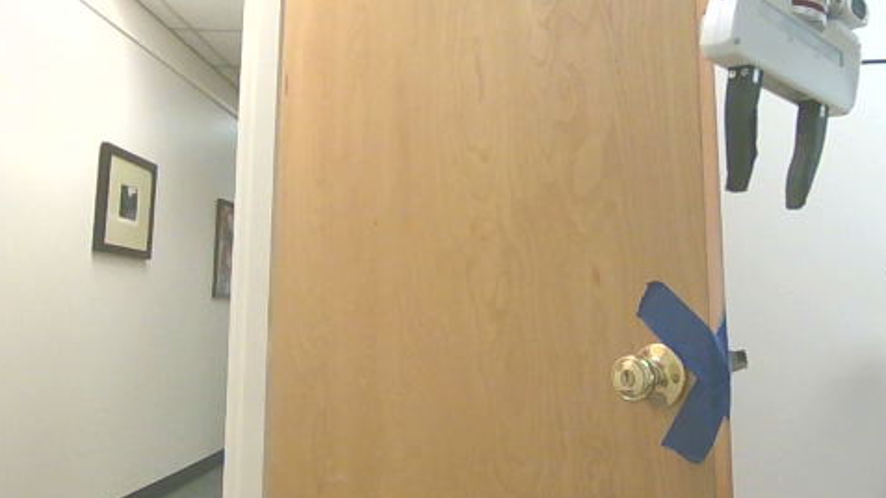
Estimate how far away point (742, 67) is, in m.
0.597
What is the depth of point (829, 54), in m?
0.665
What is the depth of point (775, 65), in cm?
60.8
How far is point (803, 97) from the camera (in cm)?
67.8
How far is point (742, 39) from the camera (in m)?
0.579
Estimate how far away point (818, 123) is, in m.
0.661
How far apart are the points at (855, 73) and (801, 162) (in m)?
0.108
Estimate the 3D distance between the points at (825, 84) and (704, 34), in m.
0.145
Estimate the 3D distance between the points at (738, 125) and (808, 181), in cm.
10.1
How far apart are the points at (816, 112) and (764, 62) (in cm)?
9.5
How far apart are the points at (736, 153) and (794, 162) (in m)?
0.092
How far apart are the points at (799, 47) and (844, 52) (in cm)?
7.5
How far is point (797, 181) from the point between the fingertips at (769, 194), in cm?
4.4
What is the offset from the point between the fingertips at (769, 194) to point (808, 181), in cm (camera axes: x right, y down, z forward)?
4.1, -1.2, 1.8
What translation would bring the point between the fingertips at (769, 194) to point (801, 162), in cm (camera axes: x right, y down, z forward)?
3.7, -3.0, 2.6
